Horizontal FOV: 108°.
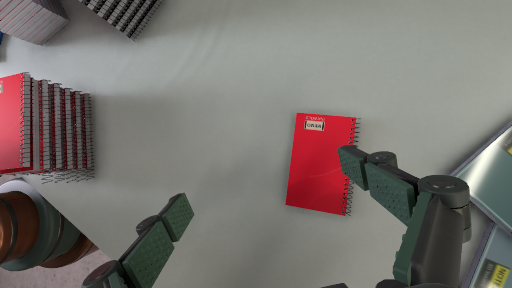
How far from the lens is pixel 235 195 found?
0.274 metres

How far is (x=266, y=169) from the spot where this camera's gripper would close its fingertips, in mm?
102

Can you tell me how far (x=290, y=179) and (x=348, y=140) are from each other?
0.091 m

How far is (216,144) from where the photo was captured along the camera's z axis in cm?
28.4

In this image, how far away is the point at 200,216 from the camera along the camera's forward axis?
281 mm

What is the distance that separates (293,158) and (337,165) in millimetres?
57

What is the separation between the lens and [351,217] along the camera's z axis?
0.245 m

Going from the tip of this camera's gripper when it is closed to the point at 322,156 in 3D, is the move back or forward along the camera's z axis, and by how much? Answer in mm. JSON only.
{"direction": "forward", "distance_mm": 82}

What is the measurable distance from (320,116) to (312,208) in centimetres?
12.2

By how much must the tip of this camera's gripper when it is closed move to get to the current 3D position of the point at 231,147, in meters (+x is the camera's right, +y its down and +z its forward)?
(-0.042, -0.029, 0.113)

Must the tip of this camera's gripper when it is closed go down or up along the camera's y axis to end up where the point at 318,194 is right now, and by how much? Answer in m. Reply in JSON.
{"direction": "down", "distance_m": 0.032}

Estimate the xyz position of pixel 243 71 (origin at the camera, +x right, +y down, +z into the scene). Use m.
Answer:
(-0.019, -0.110, 0.284)

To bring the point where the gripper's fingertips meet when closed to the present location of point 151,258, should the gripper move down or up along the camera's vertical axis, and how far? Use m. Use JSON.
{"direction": "down", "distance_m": 0.034}

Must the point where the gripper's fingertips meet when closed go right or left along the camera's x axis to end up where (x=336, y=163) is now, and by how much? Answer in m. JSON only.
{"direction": "right", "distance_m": 0.099}

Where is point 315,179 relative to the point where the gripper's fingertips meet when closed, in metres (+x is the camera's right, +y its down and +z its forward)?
(0.073, 0.012, 0.082)

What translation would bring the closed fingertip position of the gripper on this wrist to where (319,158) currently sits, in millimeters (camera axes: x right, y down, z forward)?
(79, -15, 83)

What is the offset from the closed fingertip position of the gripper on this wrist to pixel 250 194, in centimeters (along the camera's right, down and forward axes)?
(-1.3, 3.8, 10.3)

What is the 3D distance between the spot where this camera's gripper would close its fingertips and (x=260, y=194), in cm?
10.8

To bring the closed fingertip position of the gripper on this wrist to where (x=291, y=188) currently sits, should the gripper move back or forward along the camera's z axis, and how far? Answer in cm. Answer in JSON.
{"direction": "forward", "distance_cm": 8.7}

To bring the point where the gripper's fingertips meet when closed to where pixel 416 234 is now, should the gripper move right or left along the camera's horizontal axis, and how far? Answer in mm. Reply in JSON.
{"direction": "right", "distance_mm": 49}
